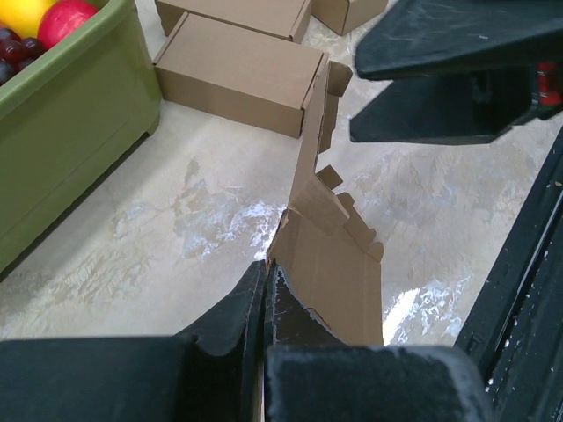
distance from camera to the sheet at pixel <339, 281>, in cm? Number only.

27.2

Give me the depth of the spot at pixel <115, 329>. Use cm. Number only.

32.1

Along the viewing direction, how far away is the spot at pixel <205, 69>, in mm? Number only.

382

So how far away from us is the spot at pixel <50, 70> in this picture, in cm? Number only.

23.1

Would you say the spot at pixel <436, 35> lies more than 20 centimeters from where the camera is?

No

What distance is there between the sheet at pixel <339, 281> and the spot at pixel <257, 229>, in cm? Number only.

12.6

